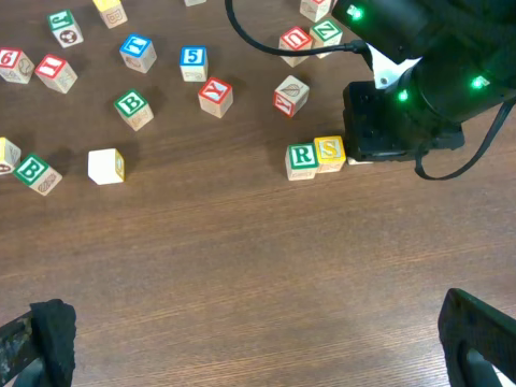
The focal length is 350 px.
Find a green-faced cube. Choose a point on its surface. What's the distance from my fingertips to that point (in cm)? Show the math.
Where the fingertips would meet: at (243, 317), depth ≈ 9.5 cm
Green-faced cube: at (34, 172), depth ≈ 37.6 cm
Forward = object depth - fingertip depth = 37.6 - 9.5 = 28.1 cm
Right of the fingertips ≈ -22.9 cm
Down from the fingertips ≈ -5.7 cm
Straight-line distance = √(forward² + right² + down²) = √(28.1² + (-22.9)² + (-5.7)²) = 36.7 cm
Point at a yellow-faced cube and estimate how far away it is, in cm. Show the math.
Location: (330, 155)
Edge pixels: (328, 137), (333, 171)
Size in pixels = √((333 - 328)² + (171 - 137)²) = 34 px
Physical size ≈ 3.8 cm
Distance from the camera = focal length · physical size / size in pixels = 350 · 3.8 / 34 = 39.1 cm
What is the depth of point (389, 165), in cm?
40.7
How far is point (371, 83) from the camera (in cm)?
30.7
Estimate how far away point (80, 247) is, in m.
0.379
